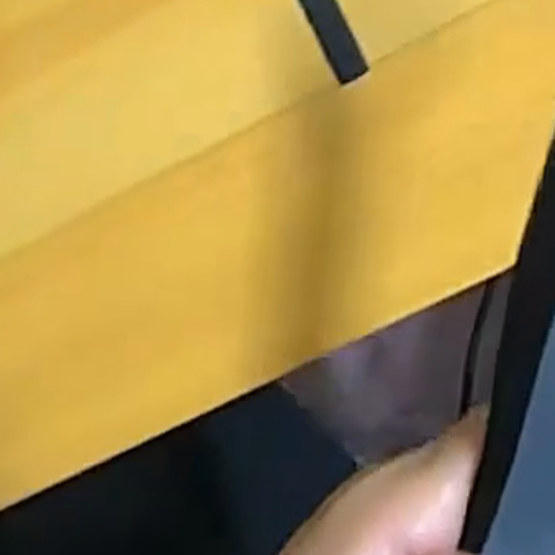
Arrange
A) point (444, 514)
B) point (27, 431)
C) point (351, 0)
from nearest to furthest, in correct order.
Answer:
point (444, 514), point (351, 0), point (27, 431)

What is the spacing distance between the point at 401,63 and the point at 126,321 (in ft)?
0.397

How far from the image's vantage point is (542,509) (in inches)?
7.79

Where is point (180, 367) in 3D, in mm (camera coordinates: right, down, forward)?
(-31, 29, 325)

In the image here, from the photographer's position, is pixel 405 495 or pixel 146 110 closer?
pixel 405 495

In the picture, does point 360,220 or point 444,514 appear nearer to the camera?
point 444,514

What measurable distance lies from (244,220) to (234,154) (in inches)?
0.83

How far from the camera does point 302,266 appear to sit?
32.1cm

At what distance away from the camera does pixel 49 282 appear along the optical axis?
0.336 metres

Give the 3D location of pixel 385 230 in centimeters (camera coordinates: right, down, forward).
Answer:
(3.4, -1.5, 31.7)

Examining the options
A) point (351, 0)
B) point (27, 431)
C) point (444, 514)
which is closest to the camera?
point (444, 514)

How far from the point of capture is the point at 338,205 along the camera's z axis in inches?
12.51

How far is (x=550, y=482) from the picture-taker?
7.73 inches

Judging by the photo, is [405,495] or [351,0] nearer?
[405,495]

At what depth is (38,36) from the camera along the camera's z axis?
0.333 m

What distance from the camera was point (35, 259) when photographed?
337 millimetres

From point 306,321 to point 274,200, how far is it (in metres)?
0.040

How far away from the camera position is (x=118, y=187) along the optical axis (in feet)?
1.086

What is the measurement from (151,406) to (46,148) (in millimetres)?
92

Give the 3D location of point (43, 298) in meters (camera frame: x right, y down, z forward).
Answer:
(-0.077, 0.007, 0.336)

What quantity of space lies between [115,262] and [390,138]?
9.8 cm

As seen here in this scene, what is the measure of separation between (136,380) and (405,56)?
0.134 meters

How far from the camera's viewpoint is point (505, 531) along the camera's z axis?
0.199 m
